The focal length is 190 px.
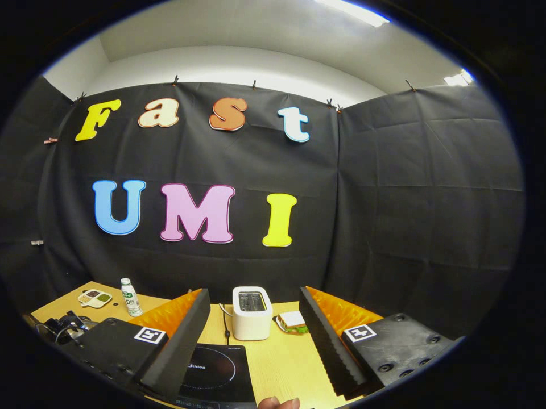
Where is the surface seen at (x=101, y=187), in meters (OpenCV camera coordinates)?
(-0.875, -0.112, 0.626)

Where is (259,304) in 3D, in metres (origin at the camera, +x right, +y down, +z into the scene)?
(-0.035, 0.365, 0.506)

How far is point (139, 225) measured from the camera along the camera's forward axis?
28.81 inches

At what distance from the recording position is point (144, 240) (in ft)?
2.419

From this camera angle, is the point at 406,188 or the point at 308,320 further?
the point at 406,188

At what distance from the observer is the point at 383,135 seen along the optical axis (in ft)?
2.945

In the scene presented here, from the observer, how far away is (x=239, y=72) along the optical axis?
1.029m

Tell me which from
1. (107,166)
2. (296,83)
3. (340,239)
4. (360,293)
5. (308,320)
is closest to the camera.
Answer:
(308,320)

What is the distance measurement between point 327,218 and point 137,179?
1.088 metres

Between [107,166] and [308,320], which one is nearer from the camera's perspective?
[308,320]

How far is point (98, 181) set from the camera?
2.020 feet

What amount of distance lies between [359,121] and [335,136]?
233 millimetres

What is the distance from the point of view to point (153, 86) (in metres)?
0.736

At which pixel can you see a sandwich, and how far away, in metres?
(294, 322), 0.521 metres

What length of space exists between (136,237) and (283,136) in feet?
3.396

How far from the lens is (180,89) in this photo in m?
0.824

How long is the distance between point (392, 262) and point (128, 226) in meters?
1.351

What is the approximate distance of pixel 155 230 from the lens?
760 mm
